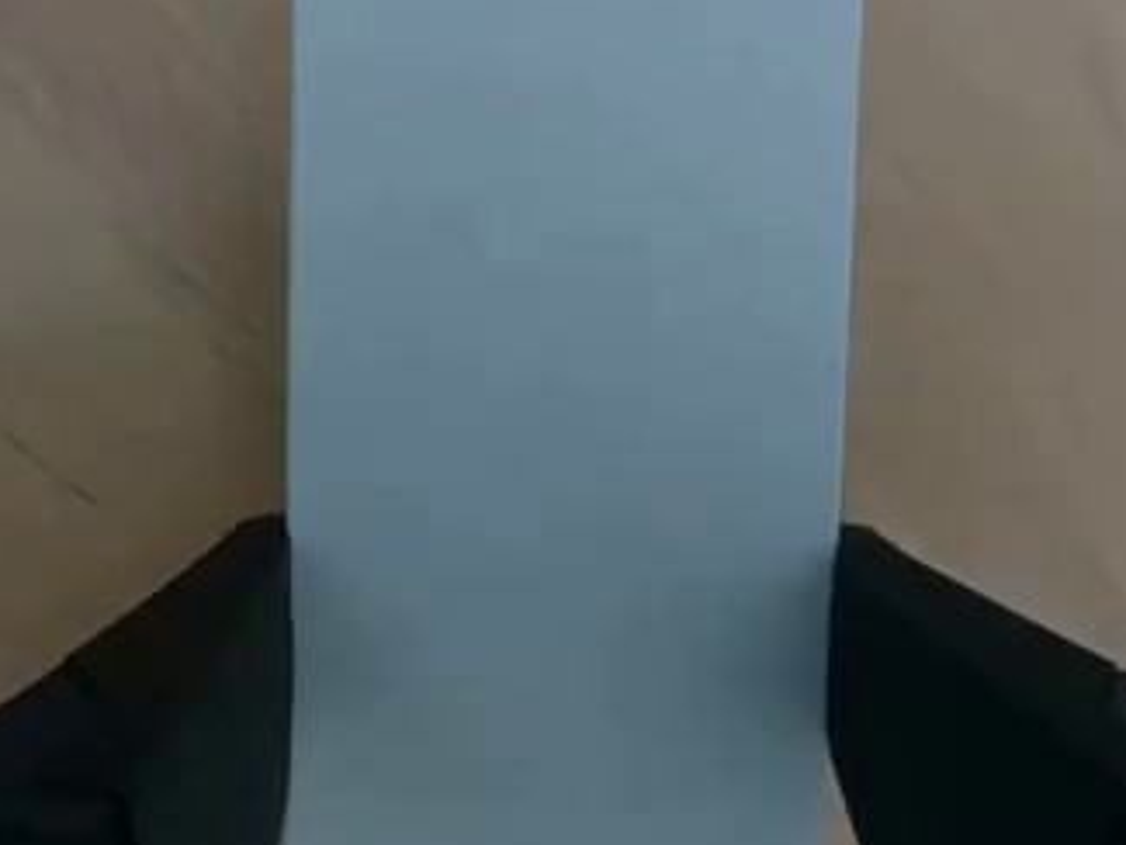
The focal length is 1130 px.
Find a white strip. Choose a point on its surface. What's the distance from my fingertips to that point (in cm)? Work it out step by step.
Where the fingertips would meet: at (546, 583), depth: about 10.9 cm
White strip: at (580, 88), depth: about 9.7 cm
Ahead = object depth - fingertip depth = 9.7 - 10.9 = -1.2 cm
Right of the fingertips: about 0.2 cm
Down from the fingertips: about -4.4 cm
Distance = sqrt(ahead^2 + right^2 + down^2) = sqrt((-1.2)^2 + 0.2^2 + (-4.4)^2) = 4.6 cm
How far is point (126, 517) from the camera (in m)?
0.112
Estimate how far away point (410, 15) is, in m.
0.096
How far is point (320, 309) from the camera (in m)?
0.098
